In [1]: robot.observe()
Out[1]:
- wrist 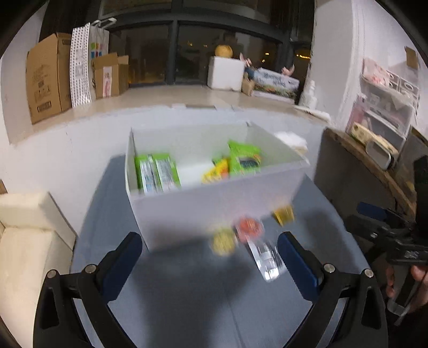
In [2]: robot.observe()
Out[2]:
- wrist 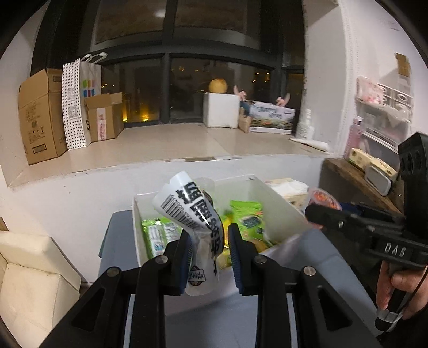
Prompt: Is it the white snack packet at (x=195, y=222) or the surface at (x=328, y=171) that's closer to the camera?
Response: The white snack packet at (x=195, y=222).

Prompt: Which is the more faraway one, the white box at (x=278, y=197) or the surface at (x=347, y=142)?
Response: The surface at (x=347, y=142).

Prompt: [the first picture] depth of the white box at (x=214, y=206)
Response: 0.213 m.

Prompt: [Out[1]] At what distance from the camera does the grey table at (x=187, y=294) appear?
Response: 0.183 m.

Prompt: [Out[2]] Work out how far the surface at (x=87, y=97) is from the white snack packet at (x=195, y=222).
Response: 0.813 m.

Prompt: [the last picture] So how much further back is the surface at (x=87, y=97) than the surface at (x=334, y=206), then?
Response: 0.365 m.

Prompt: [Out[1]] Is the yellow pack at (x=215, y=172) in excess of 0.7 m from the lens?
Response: No.

